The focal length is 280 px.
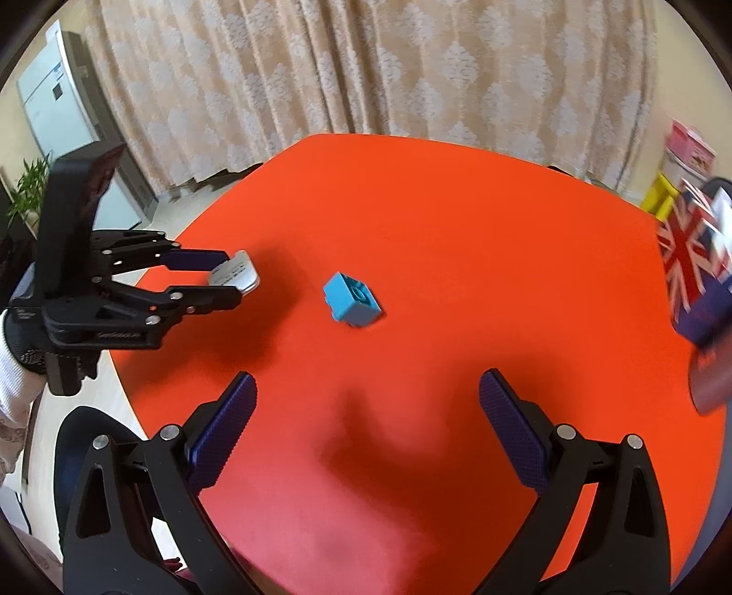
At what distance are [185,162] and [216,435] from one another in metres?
1.81

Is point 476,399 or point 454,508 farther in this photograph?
point 476,399

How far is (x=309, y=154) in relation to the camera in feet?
1.40

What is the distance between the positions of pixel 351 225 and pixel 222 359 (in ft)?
0.60

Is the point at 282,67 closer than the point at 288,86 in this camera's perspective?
Yes

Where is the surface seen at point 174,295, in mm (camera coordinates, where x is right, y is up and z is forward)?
(-117, 0, 142)

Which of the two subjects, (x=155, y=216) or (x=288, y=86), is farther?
(x=155, y=216)

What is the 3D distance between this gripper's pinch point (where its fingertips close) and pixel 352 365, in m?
0.07

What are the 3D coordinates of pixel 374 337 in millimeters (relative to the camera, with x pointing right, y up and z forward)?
(6, -30, 207)

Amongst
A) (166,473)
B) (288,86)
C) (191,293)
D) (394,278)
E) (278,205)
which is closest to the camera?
(166,473)

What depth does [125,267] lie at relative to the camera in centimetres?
15.6

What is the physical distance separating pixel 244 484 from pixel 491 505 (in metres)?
0.16

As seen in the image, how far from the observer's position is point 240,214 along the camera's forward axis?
0.35 m

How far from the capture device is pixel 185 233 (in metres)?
0.35

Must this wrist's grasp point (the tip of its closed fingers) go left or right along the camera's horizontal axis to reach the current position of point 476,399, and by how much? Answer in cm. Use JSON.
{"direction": "right", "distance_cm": 7.2}

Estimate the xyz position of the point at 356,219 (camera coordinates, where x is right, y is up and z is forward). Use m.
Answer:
(-0.010, 0.082, 0.293)

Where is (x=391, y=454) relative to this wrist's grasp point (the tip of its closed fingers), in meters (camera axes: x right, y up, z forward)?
(0.015, -0.062, 0.025)

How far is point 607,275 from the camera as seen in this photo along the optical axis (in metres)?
0.20

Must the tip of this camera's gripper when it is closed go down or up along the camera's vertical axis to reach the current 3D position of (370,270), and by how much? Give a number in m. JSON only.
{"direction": "up", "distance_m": 0.059}

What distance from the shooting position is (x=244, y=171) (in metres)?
1.53

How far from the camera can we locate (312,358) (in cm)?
20.4

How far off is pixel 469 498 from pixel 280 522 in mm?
120

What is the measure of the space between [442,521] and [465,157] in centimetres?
40.9

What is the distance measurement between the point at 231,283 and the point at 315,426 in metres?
0.12

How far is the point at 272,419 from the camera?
0.587ft

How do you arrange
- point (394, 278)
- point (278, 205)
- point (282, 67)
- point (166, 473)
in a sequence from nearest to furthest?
point (166, 473) → point (394, 278) → point (278, 205) → point (282, 67)

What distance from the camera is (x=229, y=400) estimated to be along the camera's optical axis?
87mm
